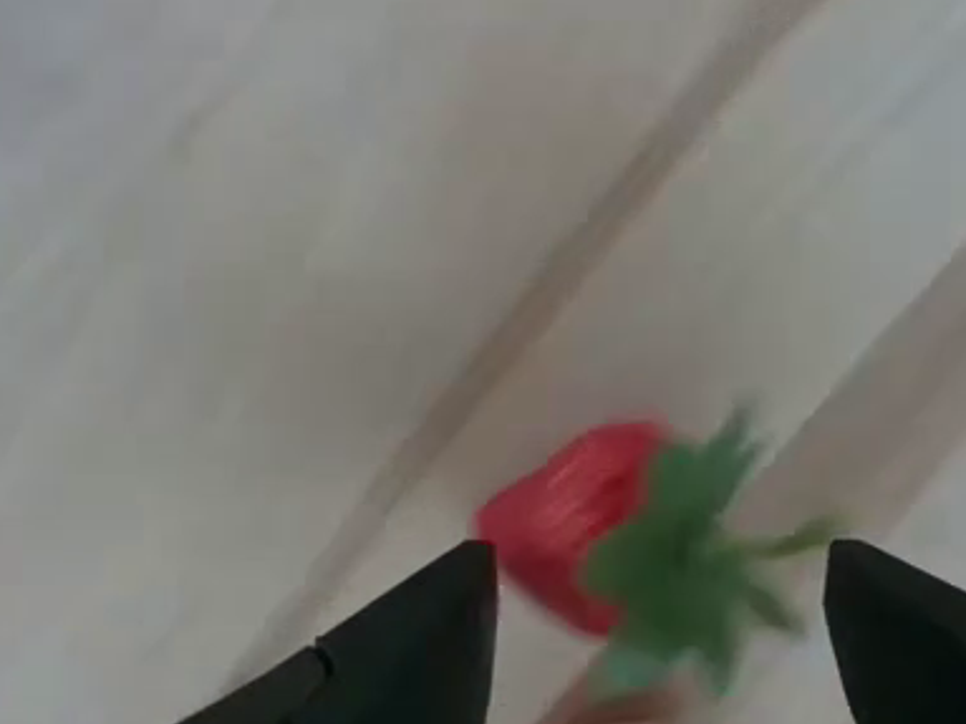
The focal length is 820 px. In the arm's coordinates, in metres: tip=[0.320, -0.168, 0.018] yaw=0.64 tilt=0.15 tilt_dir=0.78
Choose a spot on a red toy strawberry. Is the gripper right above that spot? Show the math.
Red toy strawberry: at (604, 525)
Spot straight below the gripper: (643, 528)
Error right in the picture ≈ -0.007 m
Error up in the picture ≈ 0.001 m
Picture right, in the arm's axes = (cos(yaw), sin(yaw)) = (cos(0.64), sin(0.64)) = (0.802, 0.597)
Picture up, in the arm's axes = (-sin(yaw), cos(yaw)) = (-0.597, 0.802)
Move = error right × picture right + error up × picture up = -0.007 × (0.802, 0.597) + 0.001 × (-0.597, 0.802) = (-0.006, -0.003) m
Target = tip + move = (0.320, -0.168) + (-0.006, -0.003) = (0.314, -0.171) m
Distance to move = √((-0.006)² + (-0.003)²) = 0.007 m
Lined up (within 0.02 m)? 0.007 < 0.02, so yes
